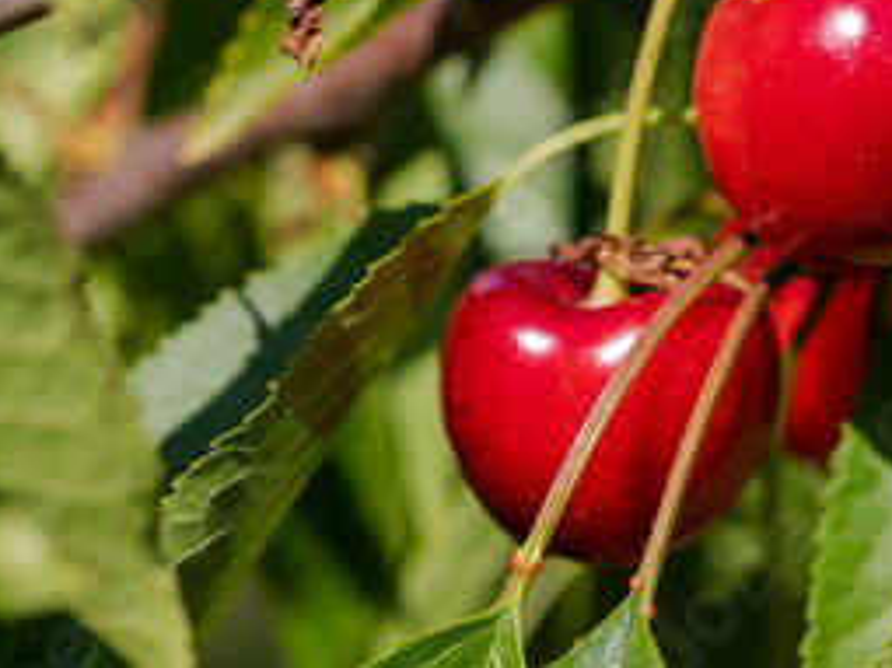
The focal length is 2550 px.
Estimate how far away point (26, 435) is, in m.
0.132
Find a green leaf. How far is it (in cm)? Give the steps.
Pixel: (320, 396)
Opposite edges: (180, 578), (603, 117)
Apparent size = √((603 − 180)² + (578 − 117)²) = 626 px
Real size ≈ 4.2 cm
Distance from the camera = focal length × real size / apparent size = 2550 × 4.2 / 626 = 17.1 cm
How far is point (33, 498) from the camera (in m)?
0.132
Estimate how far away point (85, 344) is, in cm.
13.1
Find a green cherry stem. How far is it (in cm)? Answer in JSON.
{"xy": [648, 78], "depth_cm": 17.8}
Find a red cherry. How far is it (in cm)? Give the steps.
Pixel: (557, 386)
Opposite edges: (442, 358), (764, 452)
Apparent size = √((764 − 442)² + (452 − 358)²) = 335 px
Real size ≈ 2.3 cm
Distance from the camera = focal length × real size / apparent size = 2550 × 2.3 / 335 = 17.5 cm
